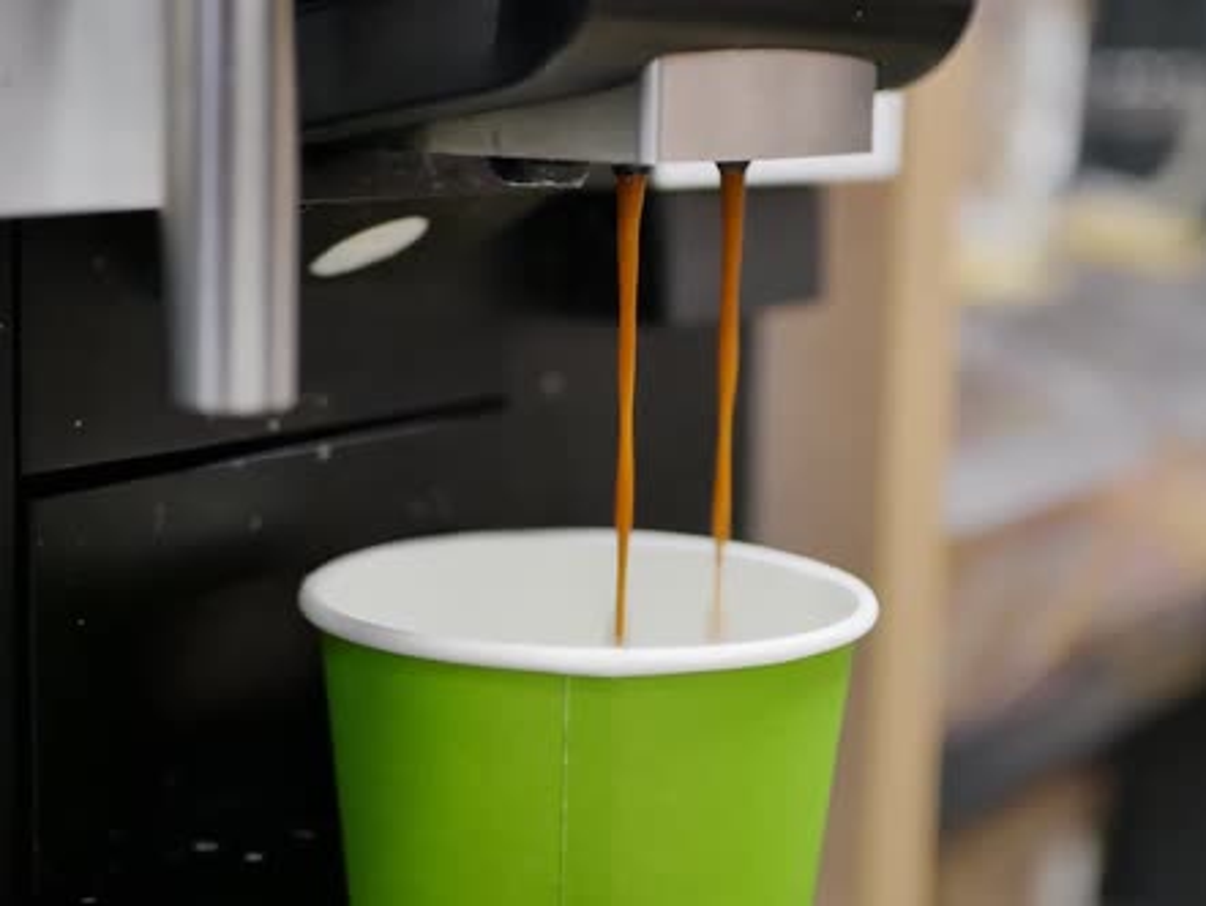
distance camera the chrome machine part at x=691, y=115
I need it in meters. Tell me briefly. Measured from the camera, the chrome machine part at x=691, y=115 is 0.48 m away.
Need depth of the white cup rim at x=585, y=656 from the camera. I need it in meters. Tell me briefly. The distance between the lens and the white cup rim at x=585, y=656 is 0.50 m.
If you measured the white cup rim at x=585, y=656 with a tape, what would you get along its longest side? I need it in meters. Tell me briefly. Lengthwise, the white cup rim at x=585, y=656 comes in at around 0.08 m.
